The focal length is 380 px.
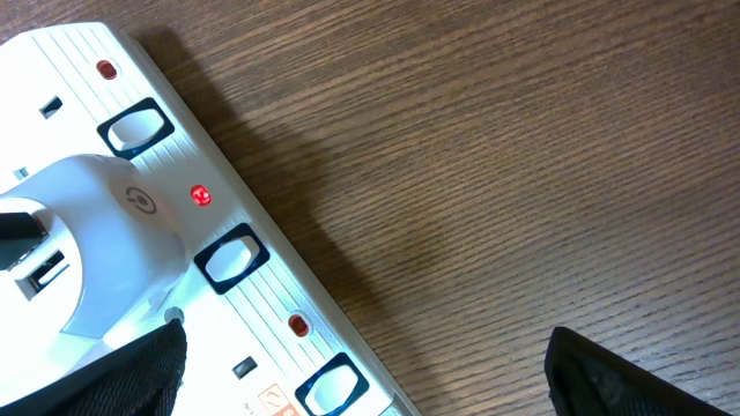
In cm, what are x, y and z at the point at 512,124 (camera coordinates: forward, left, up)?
(13.2, -5.2, 2.9)

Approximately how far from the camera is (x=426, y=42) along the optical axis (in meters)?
0.134

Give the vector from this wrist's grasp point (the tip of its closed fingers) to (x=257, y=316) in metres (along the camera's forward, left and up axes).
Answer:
(0.026, 0.035, -0.001)

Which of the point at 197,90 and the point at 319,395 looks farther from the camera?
the point at 197,90

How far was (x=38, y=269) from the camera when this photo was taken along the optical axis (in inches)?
3.55

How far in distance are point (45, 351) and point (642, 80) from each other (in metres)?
0.195

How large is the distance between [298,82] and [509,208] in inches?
3.54

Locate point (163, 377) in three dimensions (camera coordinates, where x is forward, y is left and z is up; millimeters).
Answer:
(85, 47, -39)

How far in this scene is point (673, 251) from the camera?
129mm

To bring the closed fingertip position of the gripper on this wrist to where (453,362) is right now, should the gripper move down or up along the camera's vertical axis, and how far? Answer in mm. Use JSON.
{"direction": "down", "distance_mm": 23}

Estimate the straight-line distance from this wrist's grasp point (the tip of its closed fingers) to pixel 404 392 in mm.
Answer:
59

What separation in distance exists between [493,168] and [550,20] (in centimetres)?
5.5

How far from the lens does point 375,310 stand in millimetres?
140

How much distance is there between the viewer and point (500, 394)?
0.137 m

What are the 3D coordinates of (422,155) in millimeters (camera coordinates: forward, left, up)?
(136, -20, 19)

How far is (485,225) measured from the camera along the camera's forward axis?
5.31 inches

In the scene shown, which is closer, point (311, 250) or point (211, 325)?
point (211, 325)

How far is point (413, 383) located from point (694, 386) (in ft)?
0.319

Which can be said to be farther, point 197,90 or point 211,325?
point 197,90

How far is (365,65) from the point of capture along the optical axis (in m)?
0.137

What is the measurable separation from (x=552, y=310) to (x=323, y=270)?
8.4 cm

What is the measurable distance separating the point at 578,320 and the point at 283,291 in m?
0.104

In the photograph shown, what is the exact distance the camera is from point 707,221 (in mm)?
127

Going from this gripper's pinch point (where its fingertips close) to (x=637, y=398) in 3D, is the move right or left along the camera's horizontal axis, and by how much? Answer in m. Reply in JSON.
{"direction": "right", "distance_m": 0.047}

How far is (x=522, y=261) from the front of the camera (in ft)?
0.440
